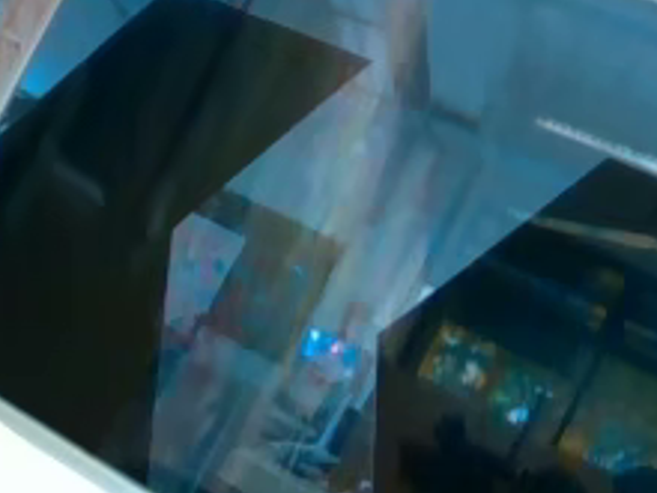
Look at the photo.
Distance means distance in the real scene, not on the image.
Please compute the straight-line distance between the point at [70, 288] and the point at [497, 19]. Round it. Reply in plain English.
A string stretched from the point at [70, 288] to the point at [497, 19] would measure 44 centimeters.
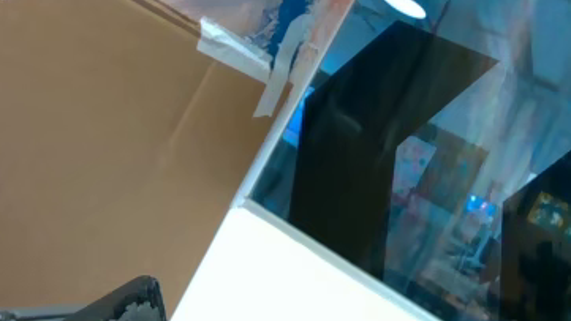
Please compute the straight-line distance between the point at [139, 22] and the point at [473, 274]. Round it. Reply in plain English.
A string stretched from the point at [139, 22] to the point at [473, 274] would measure 61 centimeters.
